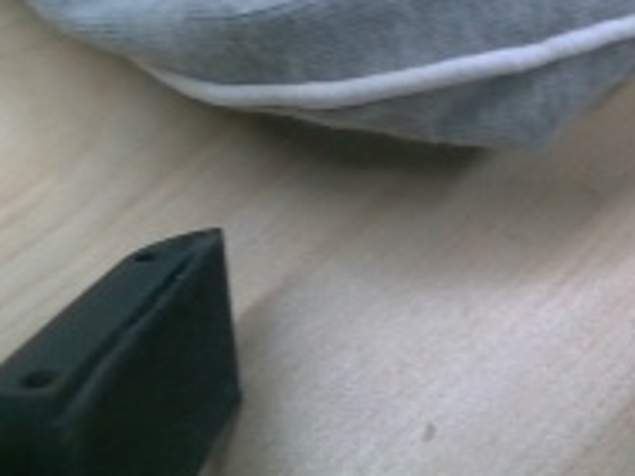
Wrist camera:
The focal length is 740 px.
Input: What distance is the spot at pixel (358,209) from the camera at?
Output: 11.6 cm
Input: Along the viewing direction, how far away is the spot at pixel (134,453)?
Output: 7.2 cm
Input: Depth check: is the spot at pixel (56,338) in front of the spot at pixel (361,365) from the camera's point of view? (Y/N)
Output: Y
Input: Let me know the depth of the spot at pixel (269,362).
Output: 10.7 cm
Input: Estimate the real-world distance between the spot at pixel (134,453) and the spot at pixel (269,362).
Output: 3.6 cm
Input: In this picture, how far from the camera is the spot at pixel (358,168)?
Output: 12.0 cm
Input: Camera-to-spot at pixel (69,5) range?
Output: 11.2 cm
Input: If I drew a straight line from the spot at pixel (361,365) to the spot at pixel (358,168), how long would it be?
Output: 3.3 cm
